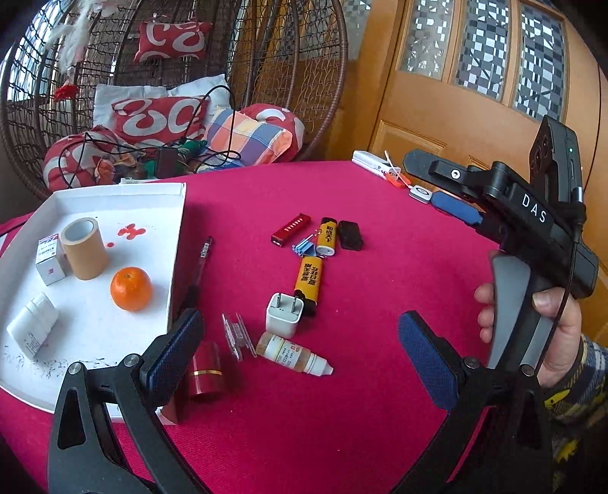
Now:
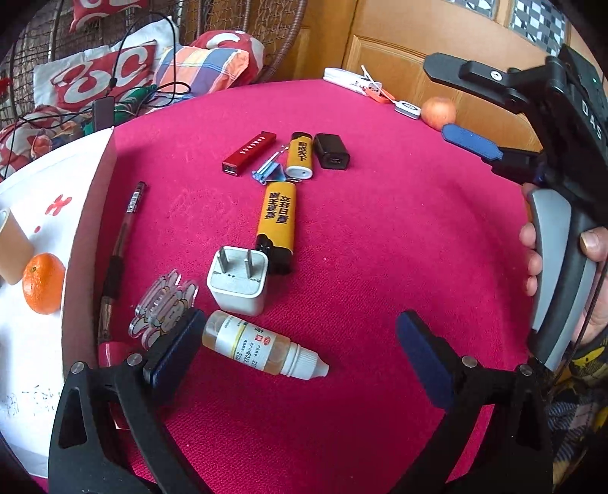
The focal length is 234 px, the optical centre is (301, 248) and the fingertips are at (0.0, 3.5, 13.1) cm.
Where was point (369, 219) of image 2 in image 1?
[372, 287]
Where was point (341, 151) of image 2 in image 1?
[357, 237]
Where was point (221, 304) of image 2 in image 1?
[270, 327]
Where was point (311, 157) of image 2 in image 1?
[335, 240]
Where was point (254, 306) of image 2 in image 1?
[292, 330]
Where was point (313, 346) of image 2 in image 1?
[324, 356]
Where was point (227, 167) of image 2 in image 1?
[275, 239]
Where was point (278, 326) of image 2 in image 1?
[304, 344]
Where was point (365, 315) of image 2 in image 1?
[361, 346]
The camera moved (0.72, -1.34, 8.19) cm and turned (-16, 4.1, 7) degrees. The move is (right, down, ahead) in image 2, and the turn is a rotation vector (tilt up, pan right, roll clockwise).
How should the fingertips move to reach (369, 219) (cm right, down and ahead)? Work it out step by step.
In image 1: (372, 287)
Lens distortion: too large to triangulate
Depth ≈ 18.5 cm
Right of the camera ≈ 5.6 cm
Down from the camera ≈ -2.3 cm
Offset = (right, down, depth) − fingertips = (5.6, -2.3, 18.5) − (0.0, 3.5, 13.1) = (5.6, -5.8, 5.4) cm
Between the fingers? no
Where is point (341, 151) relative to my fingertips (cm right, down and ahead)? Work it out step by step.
In image 1: (357, 237)
Lens distortion: too large to triangulate
Depth ≈ 21.2 cm
Right of the camera ≈ 4.0 cm
Down from the camera ≈ -9.4 cm
Offset = (right, down, depth) − fingertips = (4.0, -9.4, 21.2) − (0.0, 3.5, 13.1) = (4.0, -12.9, 8.1) cm
Between the fingers? no
